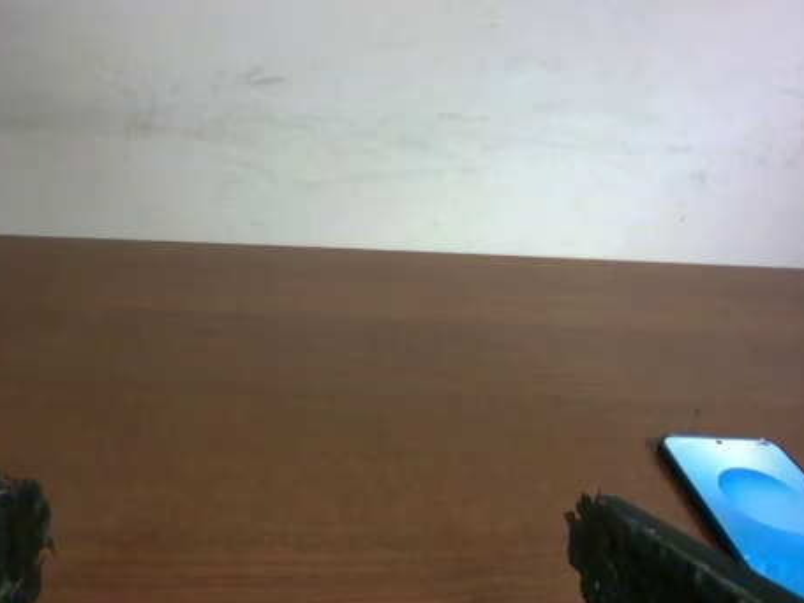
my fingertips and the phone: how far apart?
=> roughly 336 mm
